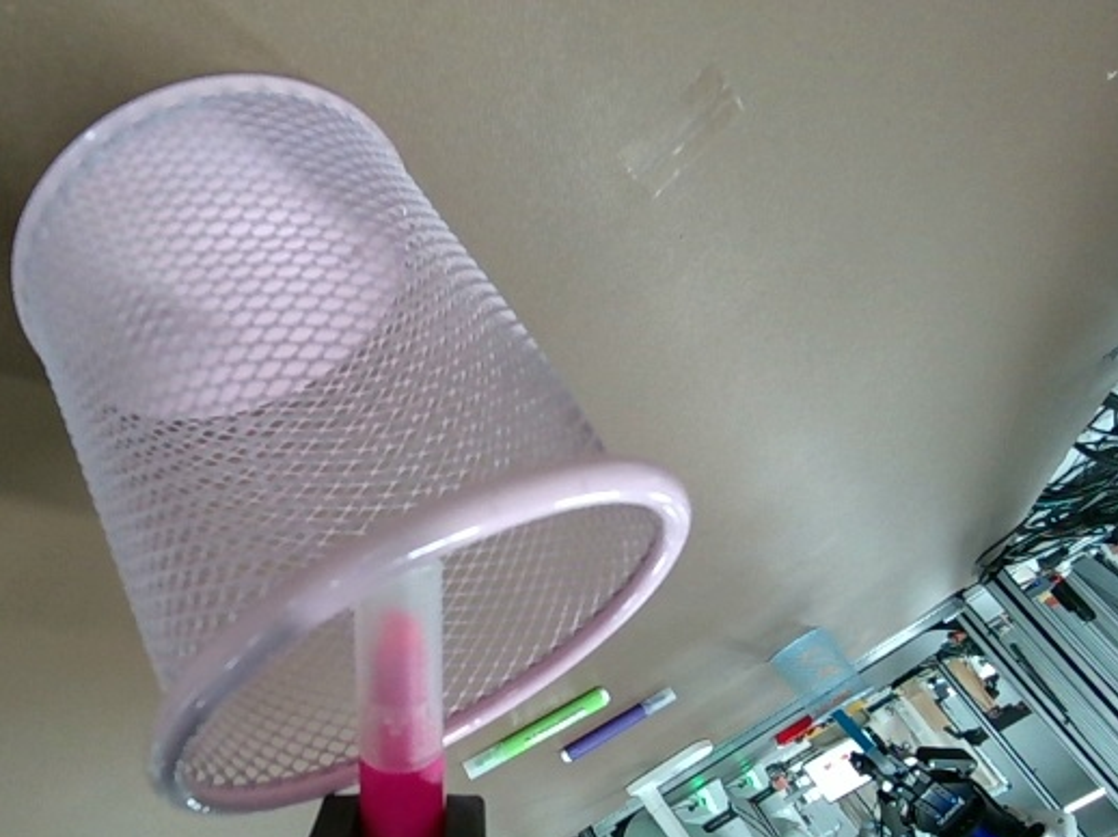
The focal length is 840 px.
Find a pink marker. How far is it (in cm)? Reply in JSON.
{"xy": [400, 620], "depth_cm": 11.8}
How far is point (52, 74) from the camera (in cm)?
12.7
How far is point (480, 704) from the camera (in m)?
0.154
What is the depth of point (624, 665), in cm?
67.9
